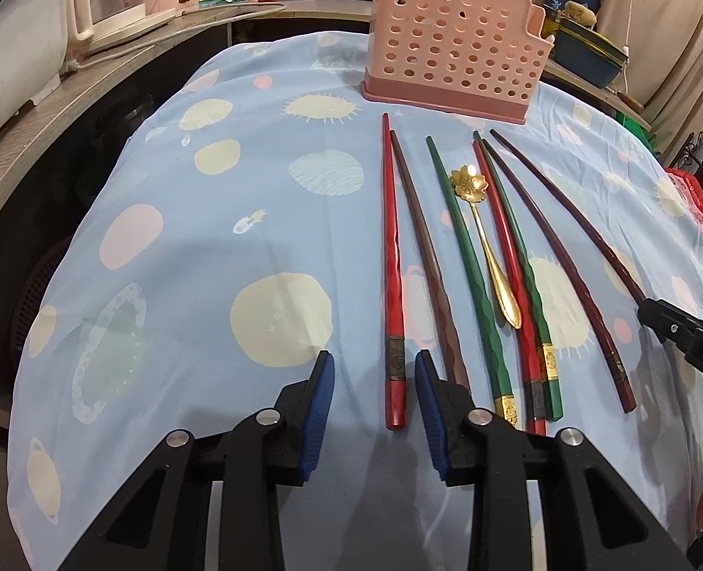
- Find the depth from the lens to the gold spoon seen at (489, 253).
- Roughly 16.6 cm.
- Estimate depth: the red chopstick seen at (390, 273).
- About 15.2 cm from the camera.
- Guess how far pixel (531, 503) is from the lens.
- That's 9.4 cm.
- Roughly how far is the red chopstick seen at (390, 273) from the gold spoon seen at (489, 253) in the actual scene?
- ~6.3 cm
